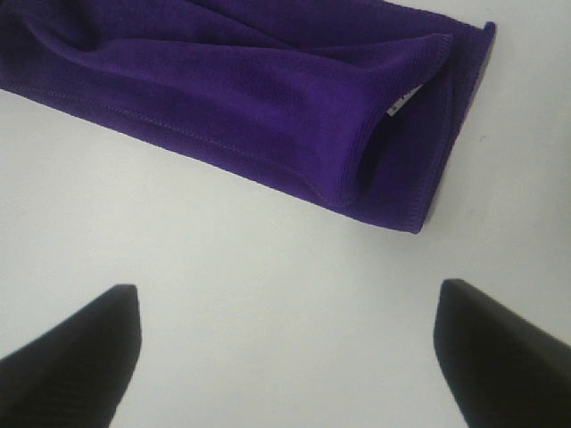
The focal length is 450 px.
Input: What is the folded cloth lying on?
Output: The folded cloth is lying on a plain white surface.
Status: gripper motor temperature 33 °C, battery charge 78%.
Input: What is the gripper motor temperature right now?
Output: The gripper motor temperature is 33 °C.
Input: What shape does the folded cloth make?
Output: It makes a long, roughly rectangular strip with a loose fold on top.
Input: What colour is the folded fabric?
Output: Deep purple
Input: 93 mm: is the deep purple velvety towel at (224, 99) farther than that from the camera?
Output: Yes
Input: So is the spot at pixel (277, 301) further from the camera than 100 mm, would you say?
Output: Yes
